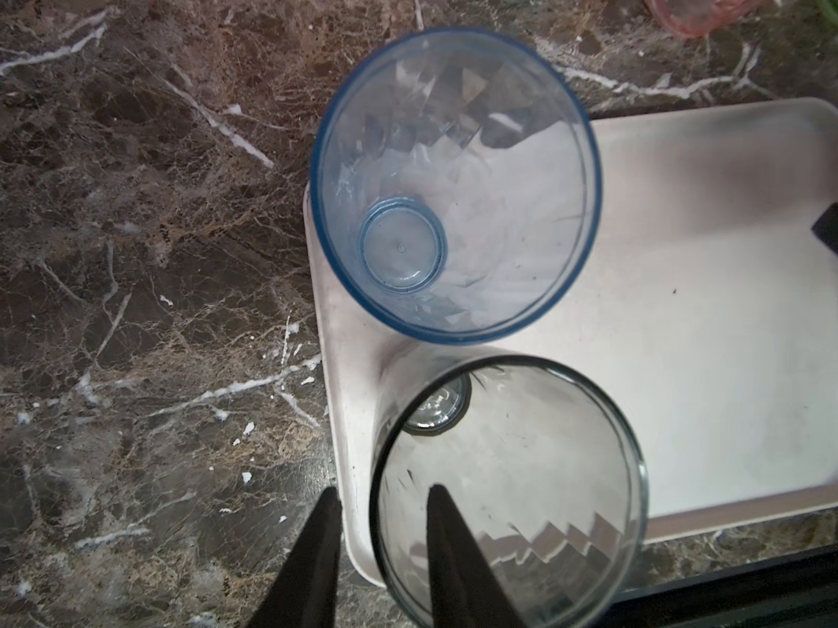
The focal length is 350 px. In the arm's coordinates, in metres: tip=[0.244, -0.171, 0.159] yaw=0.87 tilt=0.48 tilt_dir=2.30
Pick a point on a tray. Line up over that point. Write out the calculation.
Tray: pixel (710, 315)
Going straight down, the gripper lands at: (375, 495)
Gap right in the image ≈ 0.251 m
Gap up in the image ≈ 0.043 m
Image right, in the arm's axes = (cos(yaw), sin(yaw)) = (cos(0.87), sin(0.87)) = (0.645, 0.764)
Image up, in the arm's axes = (-sin(yaw), cos(yaw)) = (-0.764, 0.645)
Move = gap right × image right + gap up × image up = 0.251 × (0.645, 0.764) + 0.043 × (-0.764, 0.645) = (0.129, 0.219) m
Target = tip + move = (0.244, -0.171) + (0.129, 0.219) = (0.373, 0.048) m
Length of the move = √(0.129² + 0.219²) = 0.254 m
Already lined up (within 0.02 m)? 0.254 ≥ 0.02, so no
